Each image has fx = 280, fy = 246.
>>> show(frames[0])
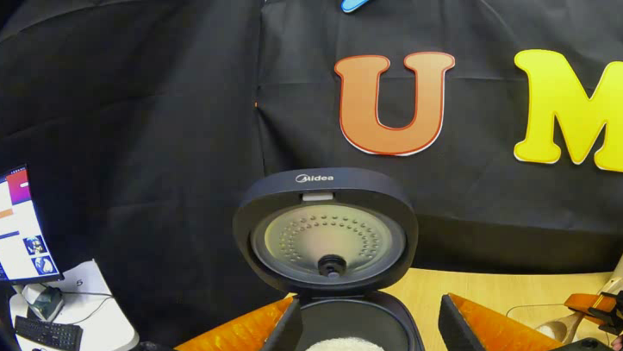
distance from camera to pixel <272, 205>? About 27.2 cm
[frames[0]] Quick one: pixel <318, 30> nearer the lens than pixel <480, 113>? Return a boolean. False
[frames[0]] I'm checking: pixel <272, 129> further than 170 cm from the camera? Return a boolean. False
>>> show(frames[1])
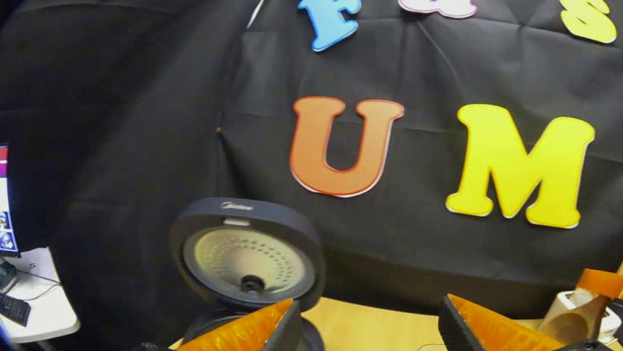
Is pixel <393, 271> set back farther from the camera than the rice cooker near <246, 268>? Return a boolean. True
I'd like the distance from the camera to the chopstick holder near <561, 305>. About 34.1 cm
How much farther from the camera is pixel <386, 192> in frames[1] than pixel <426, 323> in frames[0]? 20.6 cm
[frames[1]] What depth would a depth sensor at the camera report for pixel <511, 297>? About 47.8 cm
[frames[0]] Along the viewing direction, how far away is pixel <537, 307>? About 36.5 cm
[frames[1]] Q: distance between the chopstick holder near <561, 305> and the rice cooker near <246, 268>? About 65.4 cm
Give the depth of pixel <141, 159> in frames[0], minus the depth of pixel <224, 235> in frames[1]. 35.1 cm
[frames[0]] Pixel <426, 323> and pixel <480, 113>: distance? About 51.6 cm
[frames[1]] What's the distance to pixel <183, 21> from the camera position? About 70.9 cm
